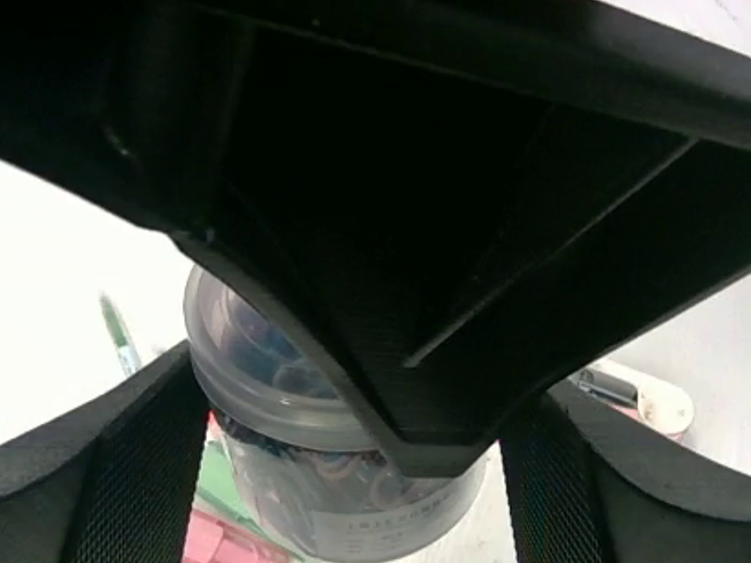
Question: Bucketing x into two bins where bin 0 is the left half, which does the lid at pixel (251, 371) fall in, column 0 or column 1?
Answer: column 0

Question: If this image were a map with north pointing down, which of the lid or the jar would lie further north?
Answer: the jar

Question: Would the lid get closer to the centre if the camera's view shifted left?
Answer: yes

